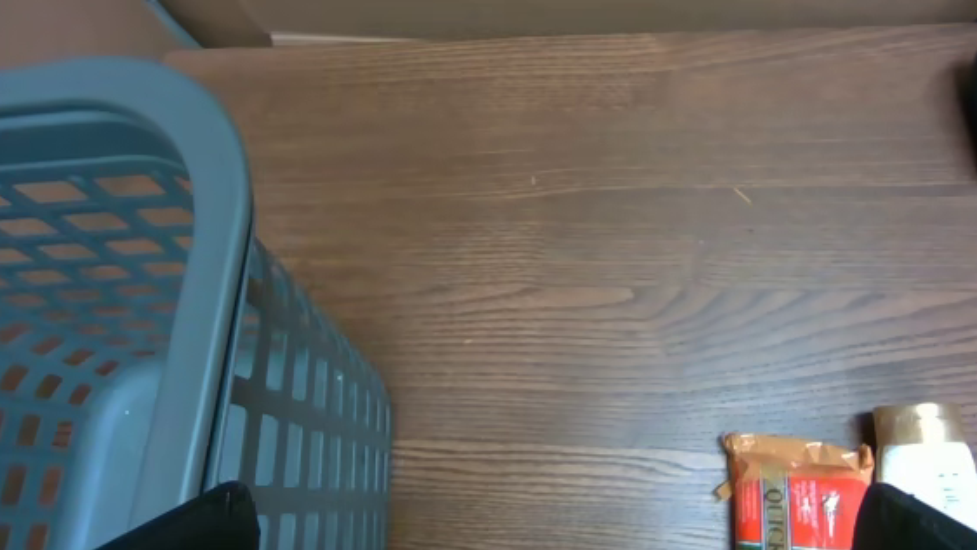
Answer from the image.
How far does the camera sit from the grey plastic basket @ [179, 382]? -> 5.9 inches
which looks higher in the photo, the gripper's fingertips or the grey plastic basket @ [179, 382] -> The grey plastic basket @ [179, 382]
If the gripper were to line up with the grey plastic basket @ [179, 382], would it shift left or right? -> Left
